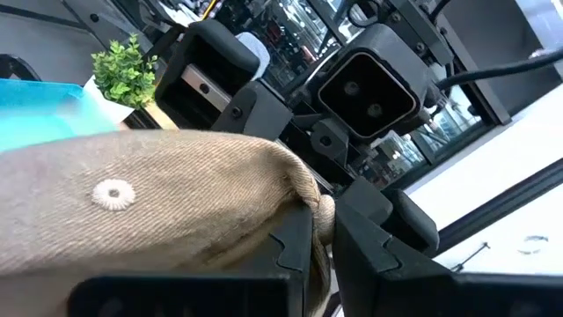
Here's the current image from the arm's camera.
How much farther into the scene does the surface at [471, 228] lie than the surface at [67, 85]? No need to be exact.
Answer:
I'd say 149 millimeters.
distance from the surface at [378, 55] to the surface at [57, 183]? No need to be exact.
Answer:
roughly 148 millimeters
Out of the surface at [378, 55] and the surface at [508, 243], which is closer in?
Answer:
The surface at [378, 55] is the nearer one.
Is the surface at [179, 30] more than 3000 millimeters from where the picture was taken?
Answer:
no
The surface at [57, 183]: more than 60 millimeters from the lens or not?
Answer:
yes
Find the distance between the surface at [178, 237] and the camera. No need to be exact.
Answer:
Roughly 95 millimeters from the viewpoint.
dist the surface at [67, 85] to the surface at [471, 228]? No need to be exact.
Answer:
That's roughly 834 millimeters.
how far between the surface at [178, 237] and the surface at [508, 243]
No need to be exact.
Answer:
I get 4021 millimeters.
